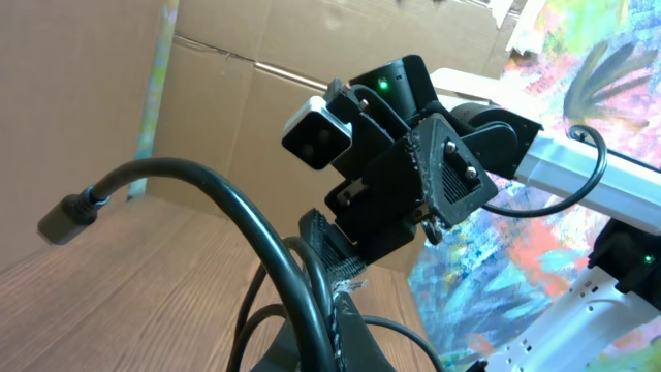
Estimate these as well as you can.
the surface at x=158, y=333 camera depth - 53.7 cm.
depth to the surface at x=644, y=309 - 35.2 cm.
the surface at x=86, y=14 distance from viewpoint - 54.5 cm.
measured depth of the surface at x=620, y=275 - 36.4 cm.
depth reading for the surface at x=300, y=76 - 83.9 cm.
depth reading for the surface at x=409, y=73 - 30.8 cm.
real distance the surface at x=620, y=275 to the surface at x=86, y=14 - 83.2 cm.
